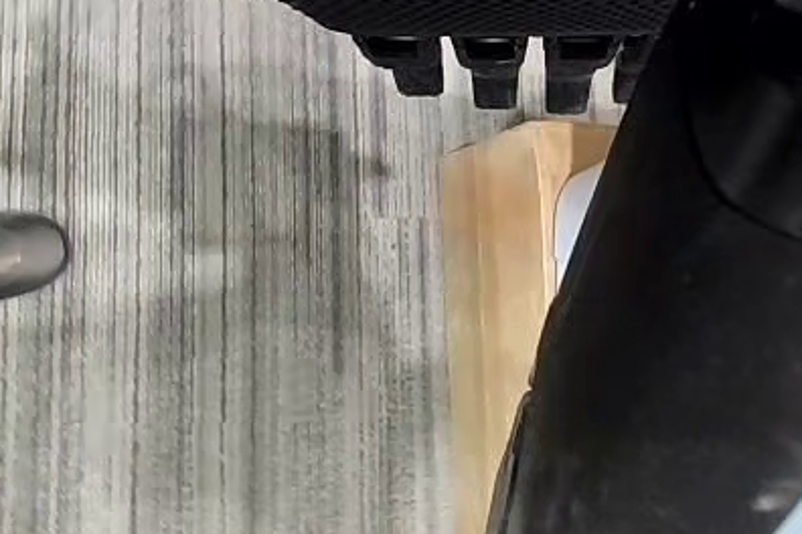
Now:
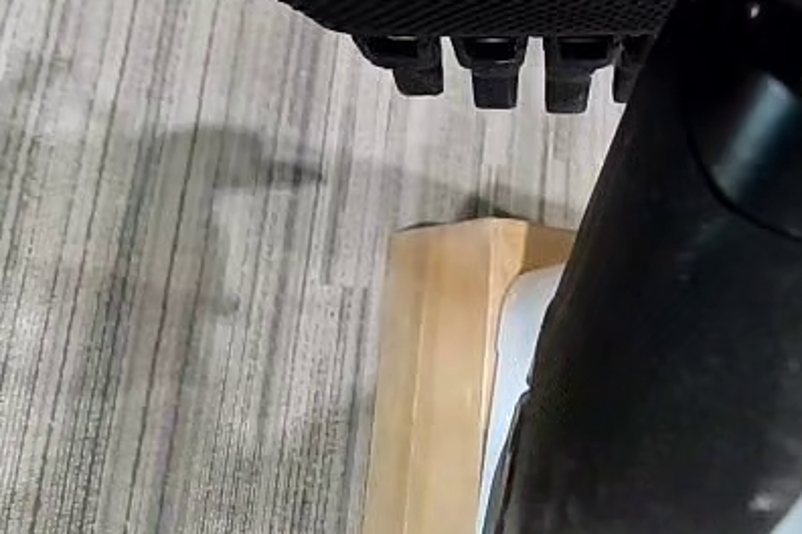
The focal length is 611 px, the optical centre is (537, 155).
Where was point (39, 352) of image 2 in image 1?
[113, 306]
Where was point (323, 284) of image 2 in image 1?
[377, 217]
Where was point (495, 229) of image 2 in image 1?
[538, 134]
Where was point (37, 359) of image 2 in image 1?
[112, 312]
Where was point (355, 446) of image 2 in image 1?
[432, 369]
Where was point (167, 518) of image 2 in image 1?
[260, 450]
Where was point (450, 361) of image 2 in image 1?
[511, 276]
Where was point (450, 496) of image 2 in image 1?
hidden
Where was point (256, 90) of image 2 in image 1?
[277, 27]
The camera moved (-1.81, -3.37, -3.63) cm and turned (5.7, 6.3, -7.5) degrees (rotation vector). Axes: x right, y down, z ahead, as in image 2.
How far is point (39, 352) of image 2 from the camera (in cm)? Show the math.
Match in image 1: (113, 306)
Lens distortion: small
With the camera's turn undone = (113, 306) rotated by (-5.7, -6.3, 7.5) degrees = (-32, 320)
Disparity in x = -32 - 39 = -71 px
Pixels from centre = -32 - 537 = -569 px
Depth = (focal length * move right - pixels from centre * move ahead) / disparity = (611 * (-1.81) - (-569) * (-3.63)) / (-71) = (-1105.91 - 2065.47) / (-71) = -3171.38 / (-71) = 44.7 cm
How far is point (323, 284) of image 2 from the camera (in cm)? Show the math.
Match in image 1: (377, 217)
Lens distortion: small
With the camera's turn undone = (377, 217) rotated by (-5.7, -6.3, 7.5) degrees = (289, 255)
Disparity in x = 289 - 323 = -34 px
Pixels from centre = 289 - 537 = -248 px
Depth = (focal length * move right - pixels from centre * move ahead) / disparity = (611 * (-1.81) - (-248) * (-3.63)) / (-34) = (-1105.91 - 900.24) / (-34) = -2006.15 / (-34) = 59.0 cm
